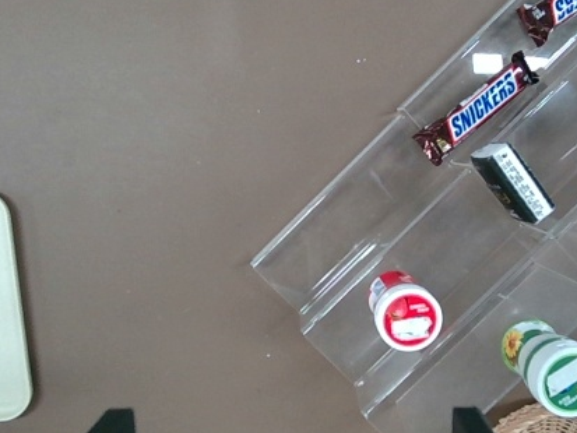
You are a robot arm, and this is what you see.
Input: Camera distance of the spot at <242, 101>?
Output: about 59 cm
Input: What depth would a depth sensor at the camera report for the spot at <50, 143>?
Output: about 60 cm
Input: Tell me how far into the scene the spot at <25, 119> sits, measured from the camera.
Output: about 60 cm
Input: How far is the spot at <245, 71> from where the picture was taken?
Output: about 58 cm
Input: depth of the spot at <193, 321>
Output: about 62 cm
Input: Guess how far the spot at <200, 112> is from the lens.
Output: about 59 cm
